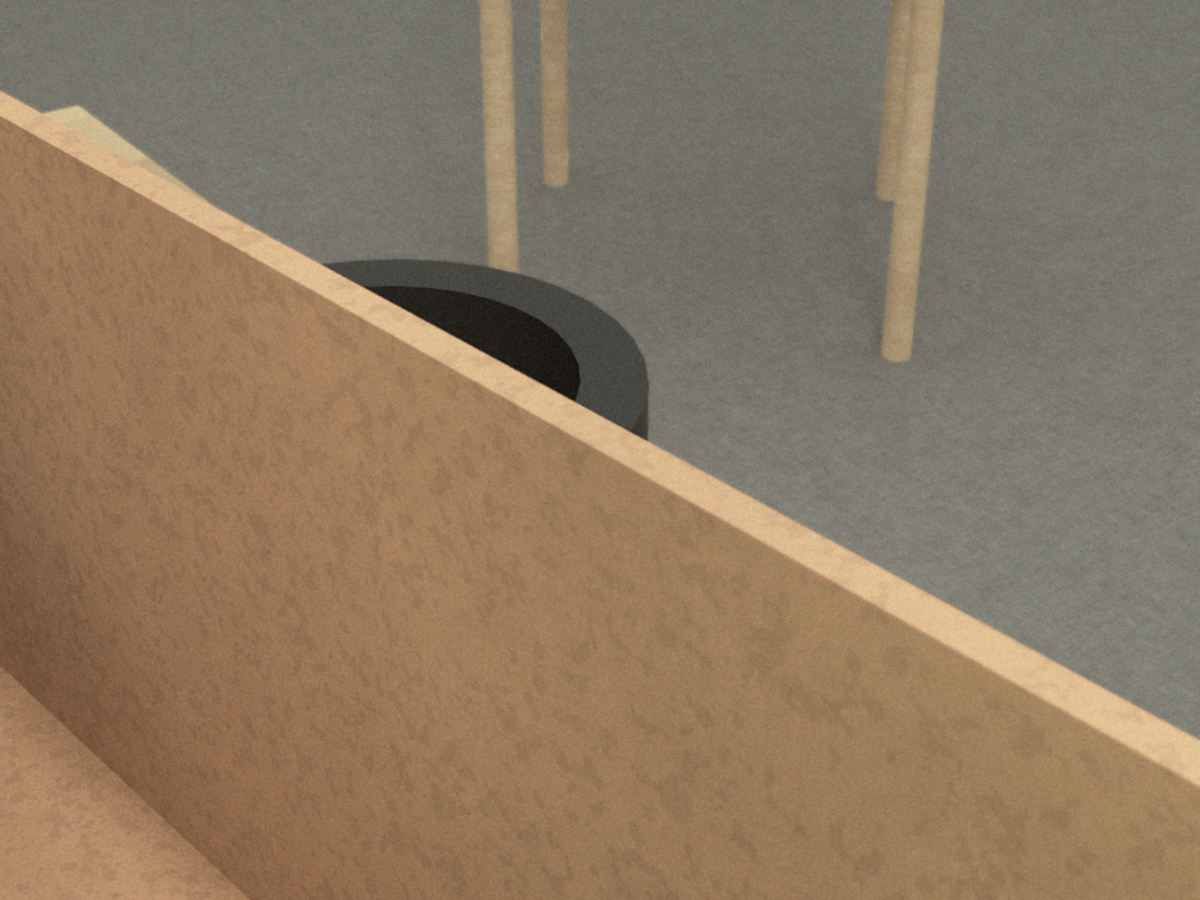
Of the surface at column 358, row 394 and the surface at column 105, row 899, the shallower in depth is the surface at column 358, row 394.
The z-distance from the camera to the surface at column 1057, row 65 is 2510 millimeters.
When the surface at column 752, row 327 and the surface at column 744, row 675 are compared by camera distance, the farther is the surface at column 752, row 327.
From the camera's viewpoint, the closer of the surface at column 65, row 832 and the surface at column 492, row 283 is the surface at column 65, row 832.
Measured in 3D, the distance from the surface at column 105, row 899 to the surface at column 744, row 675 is 154 millimeters.
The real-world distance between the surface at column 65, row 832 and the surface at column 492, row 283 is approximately 134 millimeters.
